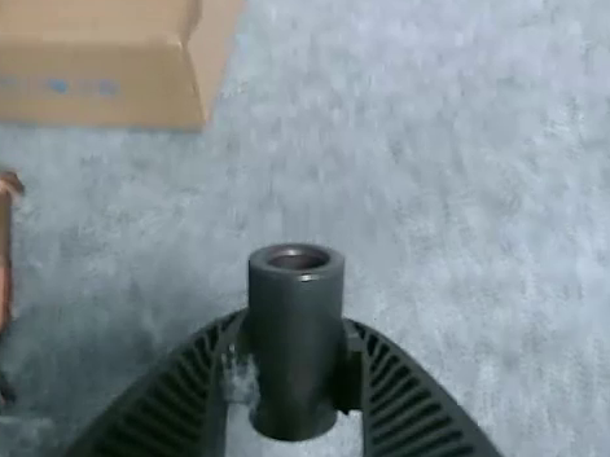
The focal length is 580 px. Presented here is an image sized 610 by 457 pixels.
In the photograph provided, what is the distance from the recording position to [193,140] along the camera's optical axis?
27.9 cm

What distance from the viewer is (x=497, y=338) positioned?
0.210 m

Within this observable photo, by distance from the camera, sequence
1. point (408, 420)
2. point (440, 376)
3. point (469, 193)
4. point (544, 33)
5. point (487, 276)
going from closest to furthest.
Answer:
1. point (408, 420)
2. point (440, 376)
3. point (487, 276)
4. point (469, 193)
5. point (544, 33)

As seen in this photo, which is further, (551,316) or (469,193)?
(469,193)

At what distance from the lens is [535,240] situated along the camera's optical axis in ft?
0.766

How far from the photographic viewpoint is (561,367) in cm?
20.3

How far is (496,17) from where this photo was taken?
32.0cm

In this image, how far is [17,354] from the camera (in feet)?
0.723

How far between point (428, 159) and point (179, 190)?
0.369 ft

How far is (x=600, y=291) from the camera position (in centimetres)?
22.0

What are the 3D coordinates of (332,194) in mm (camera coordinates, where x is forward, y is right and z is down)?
(254, 12, -15)

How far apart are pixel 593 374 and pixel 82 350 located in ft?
0.601

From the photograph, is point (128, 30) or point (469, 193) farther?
point (128, 30)

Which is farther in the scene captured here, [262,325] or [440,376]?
[440,376]

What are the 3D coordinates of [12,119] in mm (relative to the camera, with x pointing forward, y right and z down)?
(287, -141, -53)

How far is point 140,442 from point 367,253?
156 mm

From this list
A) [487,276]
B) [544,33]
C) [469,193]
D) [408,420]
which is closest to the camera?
[408,420]

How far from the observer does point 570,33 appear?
1.016 feet

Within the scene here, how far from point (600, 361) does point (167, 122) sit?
0.208 metres

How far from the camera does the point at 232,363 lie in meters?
0.109

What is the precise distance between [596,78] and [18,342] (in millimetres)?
286

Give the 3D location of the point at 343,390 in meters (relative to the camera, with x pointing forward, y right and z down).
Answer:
(0.115, 0.008, 0.032)

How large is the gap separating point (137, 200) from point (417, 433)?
0.197 m
